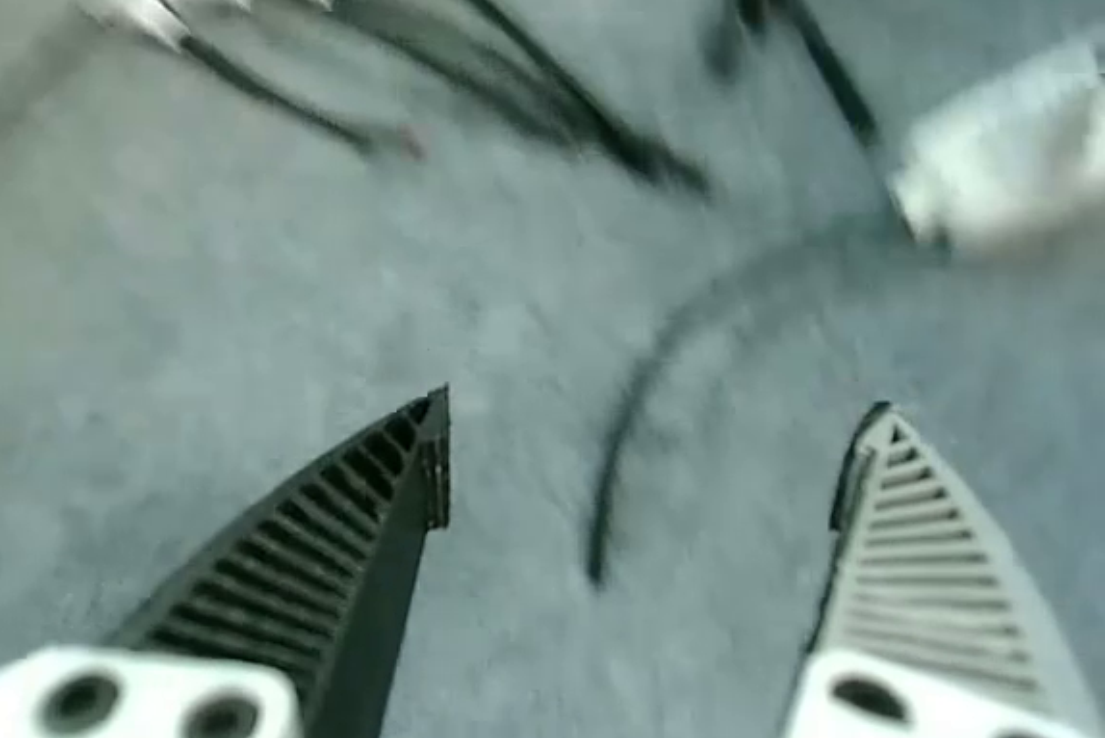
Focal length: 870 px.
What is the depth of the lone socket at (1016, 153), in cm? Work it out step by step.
True size ≈ 3.9 cm
Edges: (982, 81), (1054, 230)
Size in pixels = √((1054 - 982)² + (230 - 81)²) = 165 px
Depth = focal length · true size / size in pixels = 870 · 3.9 / 165 = 20.6 cm
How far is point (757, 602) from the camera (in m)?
0.200
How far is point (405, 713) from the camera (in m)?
0.216
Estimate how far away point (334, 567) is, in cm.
9.5
